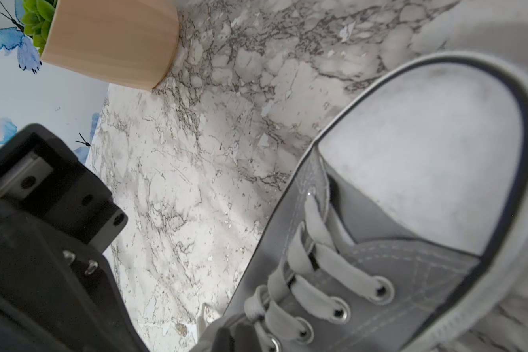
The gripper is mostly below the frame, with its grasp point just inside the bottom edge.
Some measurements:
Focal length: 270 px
forward gap from the gripper tips along the approach axis to the shoe: 1 cm
wrist frame vert delta from the gripper's centerline to the shoe: Up by 4 cm
range to the tan pot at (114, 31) from gripper tips: 29 cm
gripper lateral delta to the shoe: Right by 6 cm
